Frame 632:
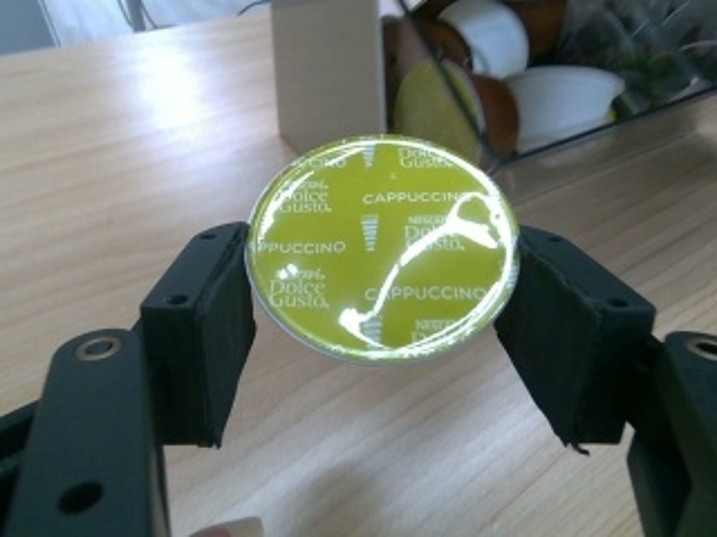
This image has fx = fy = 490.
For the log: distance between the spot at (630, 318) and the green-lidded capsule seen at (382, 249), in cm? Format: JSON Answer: {"answer_cm": 4.0}
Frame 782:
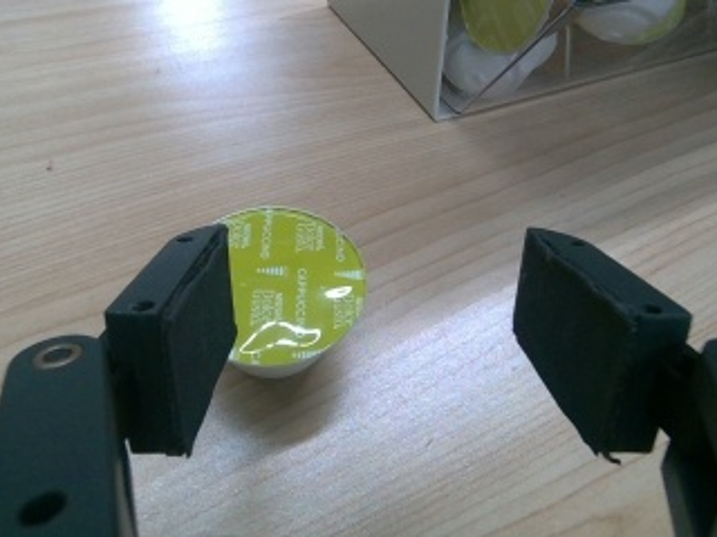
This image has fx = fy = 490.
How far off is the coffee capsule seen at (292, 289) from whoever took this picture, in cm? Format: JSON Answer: {"answer_cm": 13.6}
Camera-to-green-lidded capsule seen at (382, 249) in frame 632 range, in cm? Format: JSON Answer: {"answer_cm": 8.8}
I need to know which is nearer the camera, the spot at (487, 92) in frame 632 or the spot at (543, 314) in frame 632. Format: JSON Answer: {"answer": "spot at (543, 314) in frame 632"}
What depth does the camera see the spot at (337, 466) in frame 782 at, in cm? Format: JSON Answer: {"answer_cm": 14.2}
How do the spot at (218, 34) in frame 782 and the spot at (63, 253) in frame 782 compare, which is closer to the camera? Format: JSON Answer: {"answer": "spot at (63, 253) in frame 782"}
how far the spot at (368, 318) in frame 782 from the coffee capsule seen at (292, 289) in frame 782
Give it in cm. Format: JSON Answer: {"answer_cm": 4.5}
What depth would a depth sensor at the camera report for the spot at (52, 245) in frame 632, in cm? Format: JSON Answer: {"answer_cm": 23.3}
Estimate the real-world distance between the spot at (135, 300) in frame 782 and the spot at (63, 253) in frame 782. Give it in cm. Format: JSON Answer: {"answer_cm": 12.7}
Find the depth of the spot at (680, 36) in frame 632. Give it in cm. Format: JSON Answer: {"answer_cm": 25.0}
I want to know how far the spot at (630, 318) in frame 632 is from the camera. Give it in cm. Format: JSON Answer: {"answer_cm": 7.2}
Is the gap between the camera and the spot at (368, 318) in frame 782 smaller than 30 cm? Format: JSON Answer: {"answer": true}
